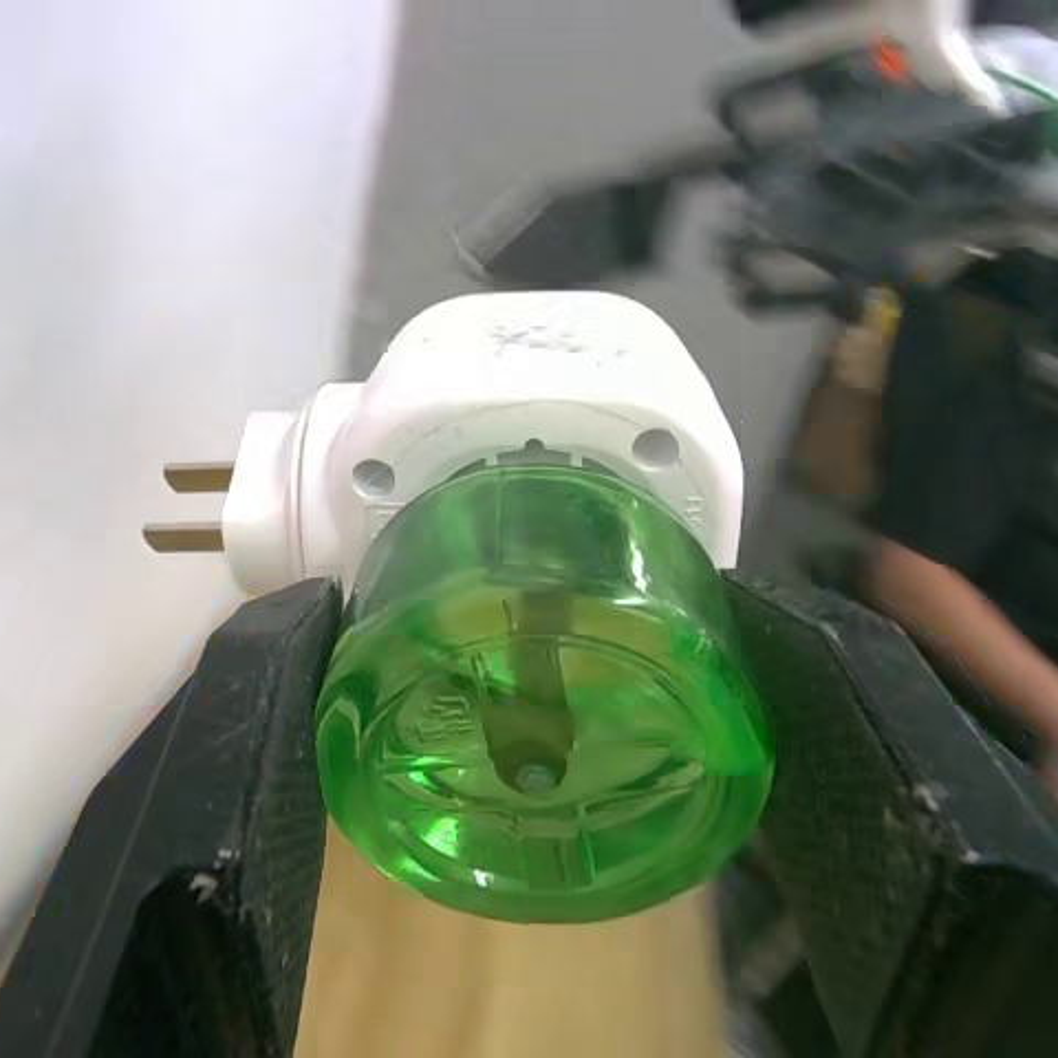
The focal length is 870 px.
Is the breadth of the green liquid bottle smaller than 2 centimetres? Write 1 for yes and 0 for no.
0
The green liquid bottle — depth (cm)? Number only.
8.4
